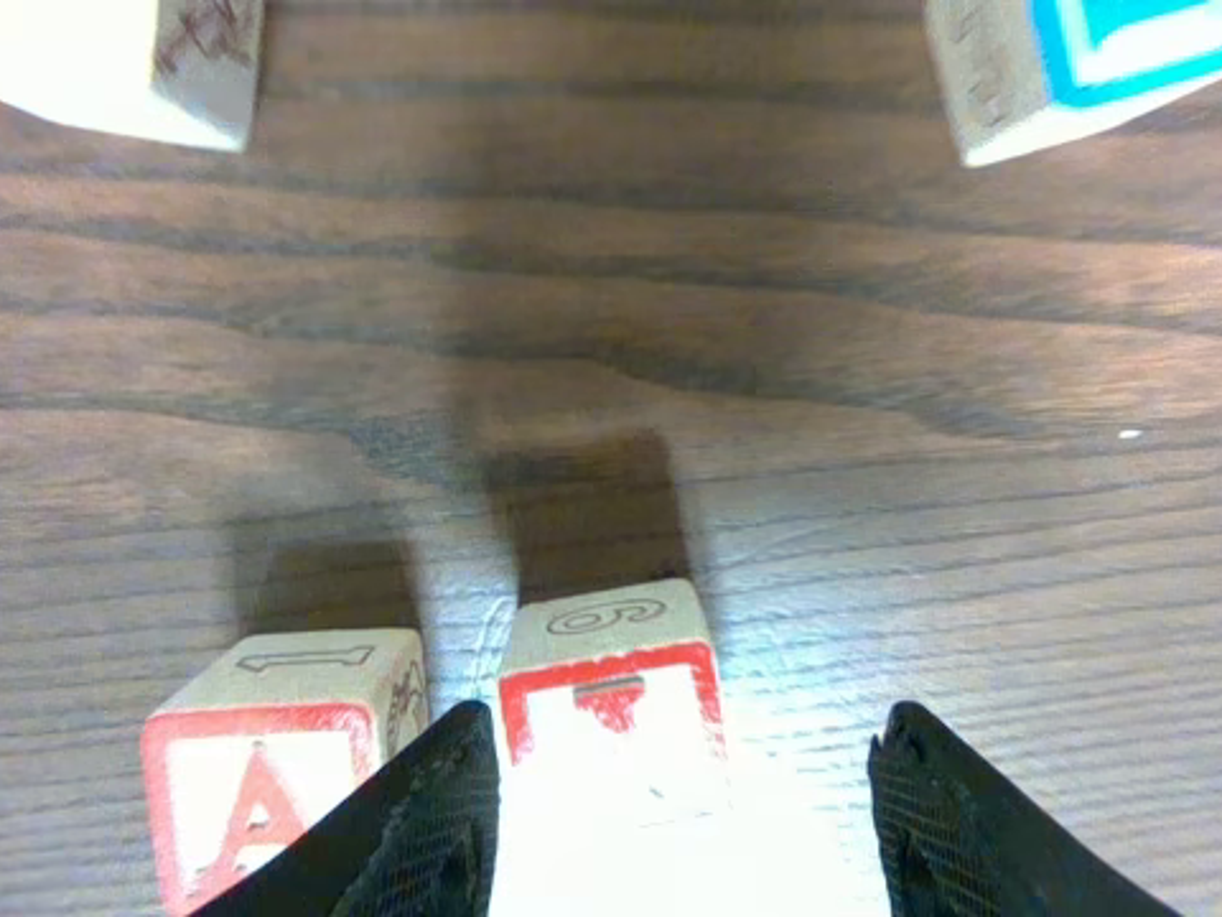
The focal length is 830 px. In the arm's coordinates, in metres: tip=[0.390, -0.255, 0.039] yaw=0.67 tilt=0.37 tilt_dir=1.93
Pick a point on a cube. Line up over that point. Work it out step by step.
Cube: at (266, 780)
Spot straight below the gripper: (659, 701)
Error right in the picture: about -0.051 m
Error up in the picture: about -0.009 m
Picture right, in the arm's axes = (cos(yaw), sin(yaw)) = (cos(0.67), sin(0.67)) = (0.784, 0.621)
Picture up, in the arm's axes = (-sin(yaw), cos(yaw)) = (-0.621, 0.784)
Move = error right * picture right + error up * picture up = -0.051 * (0.784, 0.621) + (-0.009) * (-0.621, 0.784) = (-0.034, -0.039) m
Target = tip + move = (0.390, -0.255) + (-0.034, -0.039) = (0.356, -0.294) m
Distance to move = sqrt((-0.034)^2 + (-0.039)^2) = 0.052 m
Lined up before the move (within 0.02 m)? 0.052 >= 0.02, so no
